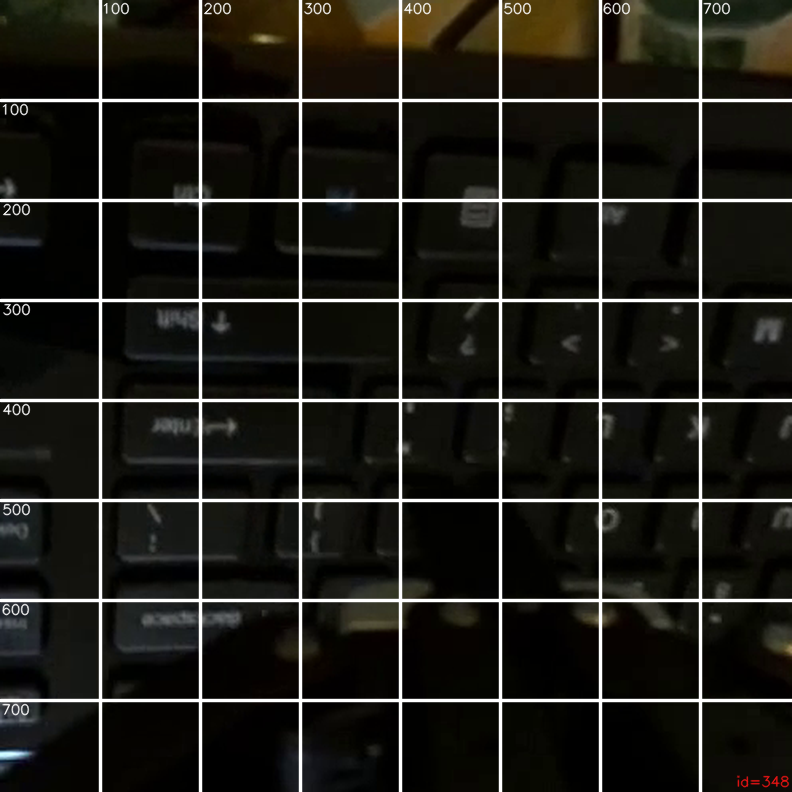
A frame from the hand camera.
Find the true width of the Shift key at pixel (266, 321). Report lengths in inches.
0.6 inches

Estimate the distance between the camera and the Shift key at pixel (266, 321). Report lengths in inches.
7.8 inches

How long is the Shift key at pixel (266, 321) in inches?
1.9 inches

